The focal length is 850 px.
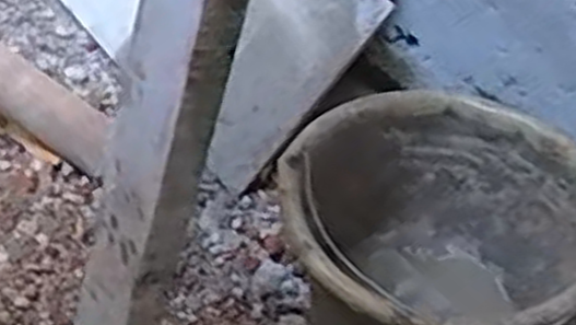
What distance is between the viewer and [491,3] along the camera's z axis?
2.795ft

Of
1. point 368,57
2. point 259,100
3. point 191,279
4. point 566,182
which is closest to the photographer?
point 566,182

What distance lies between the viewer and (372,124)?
747 millimetres

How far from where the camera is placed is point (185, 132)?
0.532m

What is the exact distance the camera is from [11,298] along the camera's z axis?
2.495 feet

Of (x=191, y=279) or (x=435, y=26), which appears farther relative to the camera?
(x=435, y=26)

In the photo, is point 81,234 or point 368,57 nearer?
point 81,234

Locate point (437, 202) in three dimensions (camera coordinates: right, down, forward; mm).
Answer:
(132, 37, 792)

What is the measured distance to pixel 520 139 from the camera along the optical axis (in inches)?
29.24

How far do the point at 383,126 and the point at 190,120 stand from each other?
0.262 m

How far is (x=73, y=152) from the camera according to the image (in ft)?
2.896

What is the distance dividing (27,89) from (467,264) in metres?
0.470

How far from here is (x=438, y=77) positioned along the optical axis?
3.100ft

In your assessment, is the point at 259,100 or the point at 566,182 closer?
the point at 566,182

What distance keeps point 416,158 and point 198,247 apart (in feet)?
0.762

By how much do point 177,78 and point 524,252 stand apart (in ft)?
1.247

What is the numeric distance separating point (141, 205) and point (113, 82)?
1.664 feet

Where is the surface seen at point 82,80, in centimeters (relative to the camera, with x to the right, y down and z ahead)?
(-26.0, -10.5, 105.7)

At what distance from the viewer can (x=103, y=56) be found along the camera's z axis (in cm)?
109.1

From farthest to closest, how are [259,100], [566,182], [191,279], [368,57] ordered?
1. [368,57]
2. [259,100]
3. [191,279]
4. [566,182]

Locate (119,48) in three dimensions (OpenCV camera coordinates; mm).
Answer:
(-217, -147, 1084)

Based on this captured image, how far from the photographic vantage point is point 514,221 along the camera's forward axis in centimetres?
76.7

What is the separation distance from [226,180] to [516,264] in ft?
1.038
